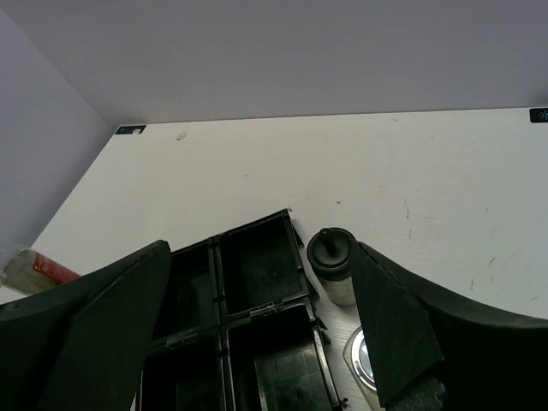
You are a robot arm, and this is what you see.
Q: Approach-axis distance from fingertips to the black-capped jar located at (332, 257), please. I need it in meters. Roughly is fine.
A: 0.12 meters
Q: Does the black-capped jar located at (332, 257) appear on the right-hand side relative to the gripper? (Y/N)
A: Y
